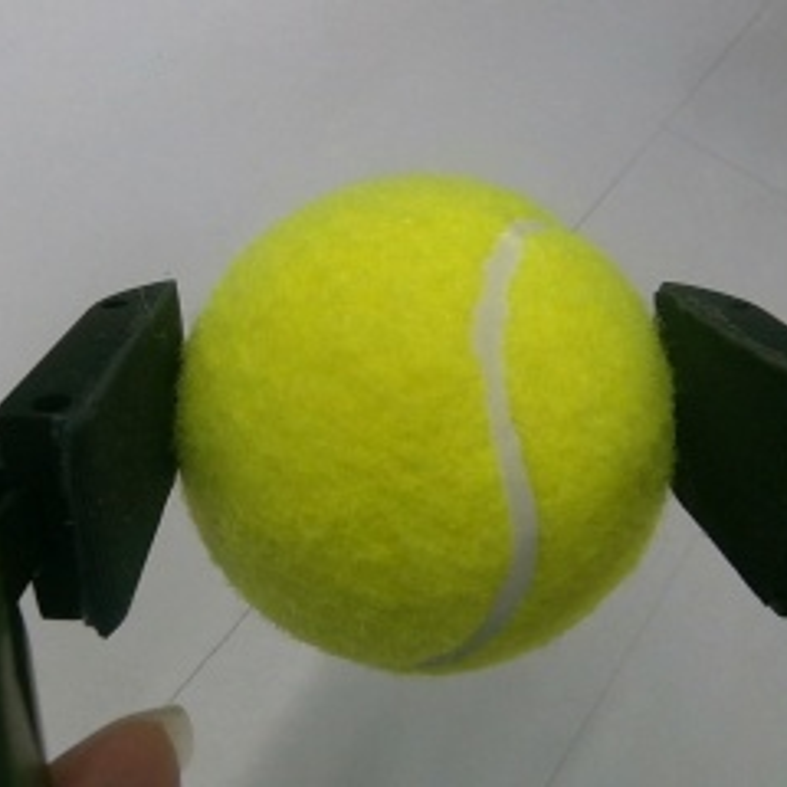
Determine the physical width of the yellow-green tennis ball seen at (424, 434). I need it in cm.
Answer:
6.7 cm
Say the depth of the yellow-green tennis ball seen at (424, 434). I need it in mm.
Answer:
82 mm
